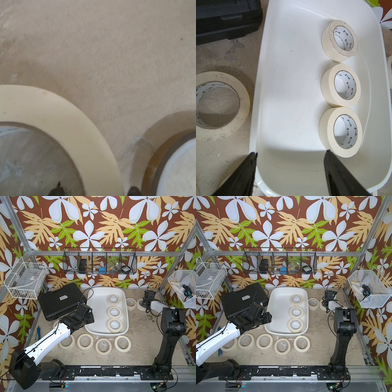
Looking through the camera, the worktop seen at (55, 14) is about 15.1 cm away.
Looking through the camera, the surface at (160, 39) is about 15.6 cm away.
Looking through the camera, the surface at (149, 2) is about 16.1 cm away.
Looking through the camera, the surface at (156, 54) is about 15.3 cm away.
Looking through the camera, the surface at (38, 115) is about 10.1 cm away.
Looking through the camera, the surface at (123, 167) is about 13.6 cm away.
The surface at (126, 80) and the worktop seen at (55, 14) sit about 7.3 cm from each other.
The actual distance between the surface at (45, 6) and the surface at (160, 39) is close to 9.2 cm.
